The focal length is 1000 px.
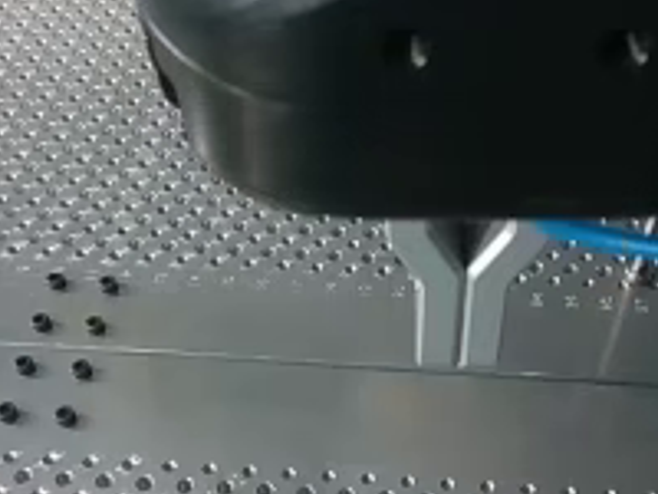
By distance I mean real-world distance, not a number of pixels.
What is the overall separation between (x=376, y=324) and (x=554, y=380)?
0.103 metres

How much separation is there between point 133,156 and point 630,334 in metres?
0.334

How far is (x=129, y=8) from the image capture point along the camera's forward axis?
0.775 m

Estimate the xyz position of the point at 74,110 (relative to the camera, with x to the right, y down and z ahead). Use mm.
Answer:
(-172, -92, 695)

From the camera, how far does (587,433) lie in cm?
50.9

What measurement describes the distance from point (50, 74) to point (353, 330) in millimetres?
313

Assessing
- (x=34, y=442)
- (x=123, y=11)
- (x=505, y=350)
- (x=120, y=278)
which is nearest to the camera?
(x=34, y=442)

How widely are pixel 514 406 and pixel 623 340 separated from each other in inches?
3.09

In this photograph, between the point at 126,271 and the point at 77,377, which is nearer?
the point at 77,377

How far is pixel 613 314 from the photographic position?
0.562m

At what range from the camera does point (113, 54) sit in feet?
2.417

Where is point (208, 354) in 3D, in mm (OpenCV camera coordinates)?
(-66, 59, 550)

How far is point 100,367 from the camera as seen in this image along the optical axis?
54.5 centimetres

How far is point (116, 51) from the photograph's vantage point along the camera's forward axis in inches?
29.08

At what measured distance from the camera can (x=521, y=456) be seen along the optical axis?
50.1 cm

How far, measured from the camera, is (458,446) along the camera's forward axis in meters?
0.506

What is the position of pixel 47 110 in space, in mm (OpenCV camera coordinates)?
(-190, -92, 695)

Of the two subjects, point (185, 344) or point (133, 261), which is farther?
point (133, 261)

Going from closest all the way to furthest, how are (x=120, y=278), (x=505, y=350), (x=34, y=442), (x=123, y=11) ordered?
(x=34, y=442), (x=505, y=350), (x=120, y=278), (x=123, y=11)

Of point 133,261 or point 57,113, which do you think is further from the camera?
point 57,113

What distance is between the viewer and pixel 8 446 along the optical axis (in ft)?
1.684

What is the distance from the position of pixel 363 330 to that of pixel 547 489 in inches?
5.33

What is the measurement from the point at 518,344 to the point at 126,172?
27.5 cm
